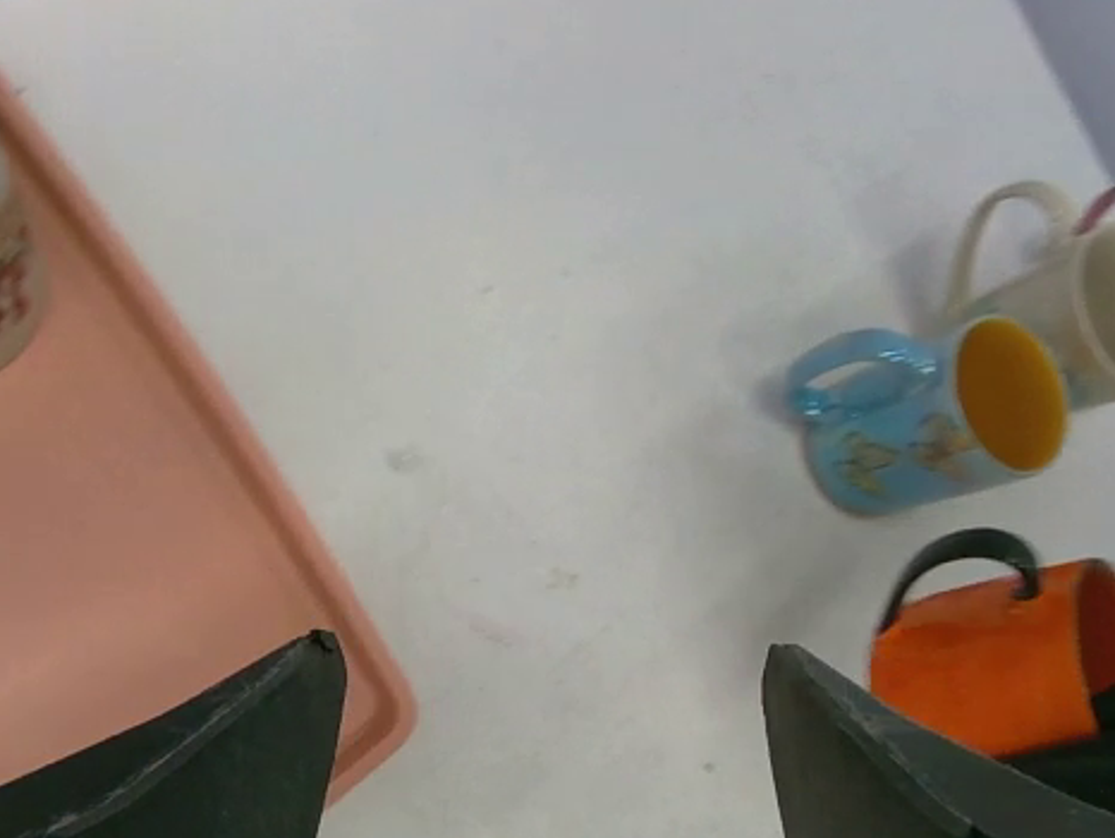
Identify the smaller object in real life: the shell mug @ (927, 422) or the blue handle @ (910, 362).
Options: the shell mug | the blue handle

the blue handle

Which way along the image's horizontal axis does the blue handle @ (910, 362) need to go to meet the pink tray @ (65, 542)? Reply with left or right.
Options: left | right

left

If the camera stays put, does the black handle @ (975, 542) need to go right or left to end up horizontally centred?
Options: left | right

left

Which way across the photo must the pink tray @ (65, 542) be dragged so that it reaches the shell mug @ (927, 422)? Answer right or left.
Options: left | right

right

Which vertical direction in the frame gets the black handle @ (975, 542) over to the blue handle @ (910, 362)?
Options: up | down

up

